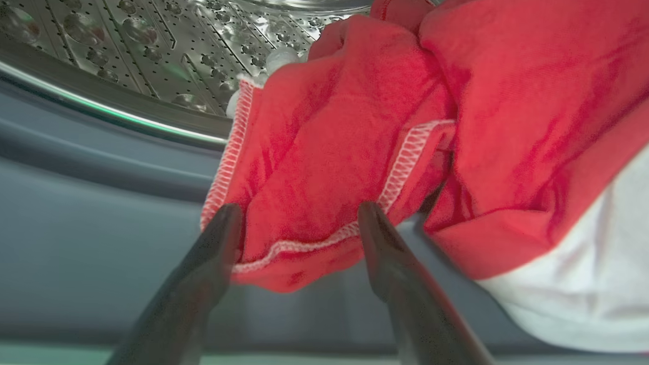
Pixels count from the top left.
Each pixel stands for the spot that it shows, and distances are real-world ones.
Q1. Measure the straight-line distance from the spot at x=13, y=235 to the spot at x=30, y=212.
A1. ~1.0 cm.

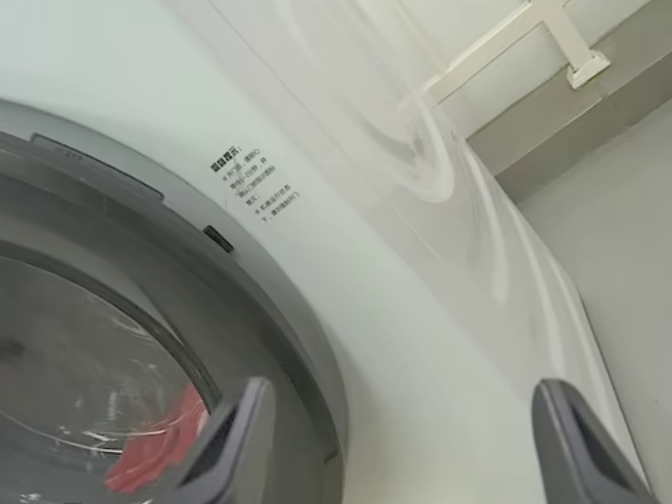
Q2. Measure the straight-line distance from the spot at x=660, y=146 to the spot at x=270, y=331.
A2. ~92.0 cm.

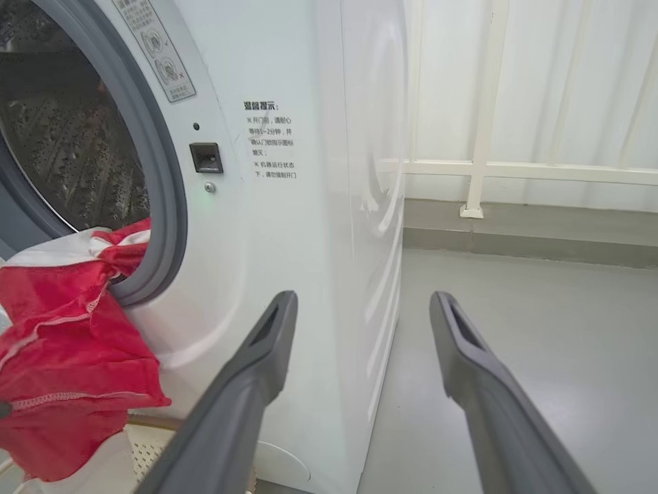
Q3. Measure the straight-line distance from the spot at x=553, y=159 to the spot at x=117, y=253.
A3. ~119.9 cm.

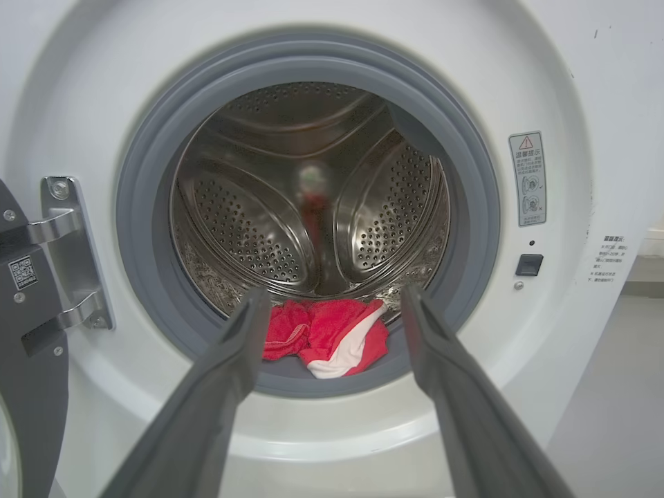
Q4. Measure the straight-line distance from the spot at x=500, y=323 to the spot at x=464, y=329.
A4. ~3.8 cm.

